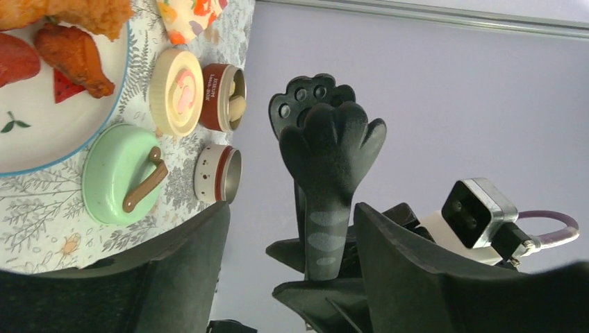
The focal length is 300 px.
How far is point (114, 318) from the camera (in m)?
0.06
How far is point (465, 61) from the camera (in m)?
0.77
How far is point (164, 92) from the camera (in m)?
0.35
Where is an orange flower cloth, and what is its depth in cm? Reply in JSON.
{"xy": [189, 15], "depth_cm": 34.7}
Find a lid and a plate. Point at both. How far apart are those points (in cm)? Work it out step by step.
Lid: at (126, 171), depth ≈ 29.3 cm
Plate: at (66, 124), depth ≈ 23.0 cm
Difference in the image plane ≈ 3.9 cm
Depth difference = 29.3 - 23.0 = 6.3 cm
Total distance = √(difference in the image plane² + depth difference²) = √(3.9² + 6.3²) = 7.4 cm
